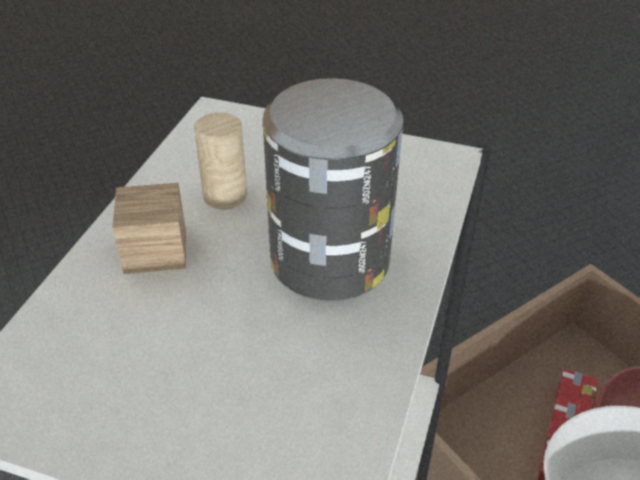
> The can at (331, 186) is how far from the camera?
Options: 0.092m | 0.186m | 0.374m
0.374m
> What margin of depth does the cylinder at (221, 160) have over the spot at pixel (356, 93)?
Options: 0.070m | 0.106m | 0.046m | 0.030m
0.070m
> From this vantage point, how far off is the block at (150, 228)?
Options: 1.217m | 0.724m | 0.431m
0.431m
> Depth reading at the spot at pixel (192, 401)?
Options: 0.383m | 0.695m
0.383m
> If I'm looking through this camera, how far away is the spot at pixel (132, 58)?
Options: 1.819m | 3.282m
1.819m
